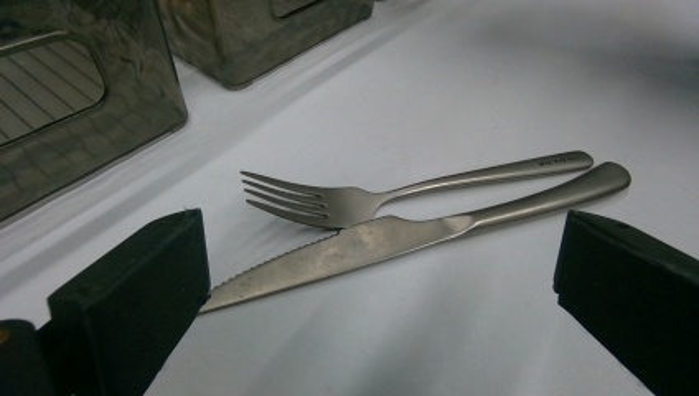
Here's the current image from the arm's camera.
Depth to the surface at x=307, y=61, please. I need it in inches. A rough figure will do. Around 10 inches.
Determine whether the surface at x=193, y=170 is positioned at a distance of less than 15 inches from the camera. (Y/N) Y.
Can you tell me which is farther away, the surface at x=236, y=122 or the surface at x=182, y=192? The farther one is the surface at x=236, y=122.
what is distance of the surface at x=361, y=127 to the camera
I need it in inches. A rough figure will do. Its depth is about 8 inches.
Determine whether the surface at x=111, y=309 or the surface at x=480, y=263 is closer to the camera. The nearer one is the surface at x=111, y=309.
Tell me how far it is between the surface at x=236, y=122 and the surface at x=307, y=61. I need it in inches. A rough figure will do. About 3 inches, straight-line.
